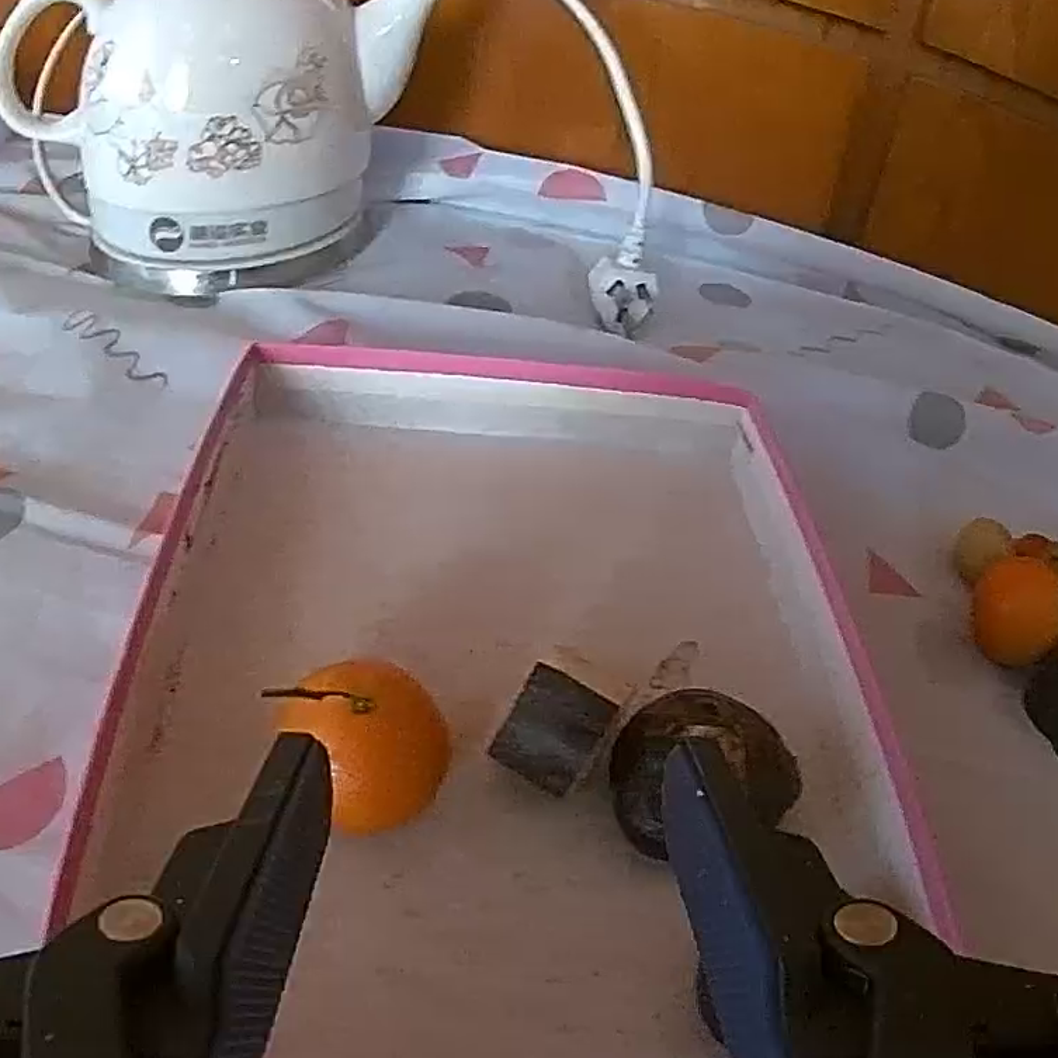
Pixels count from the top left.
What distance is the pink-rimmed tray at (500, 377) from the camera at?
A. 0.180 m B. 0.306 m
B
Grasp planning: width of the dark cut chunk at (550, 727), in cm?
2.3 cm
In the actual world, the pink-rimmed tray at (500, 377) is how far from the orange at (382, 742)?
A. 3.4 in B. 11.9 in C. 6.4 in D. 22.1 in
C
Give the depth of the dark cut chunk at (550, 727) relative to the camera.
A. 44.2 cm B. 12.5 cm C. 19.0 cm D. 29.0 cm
C
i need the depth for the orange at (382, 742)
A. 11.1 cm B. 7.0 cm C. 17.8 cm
C
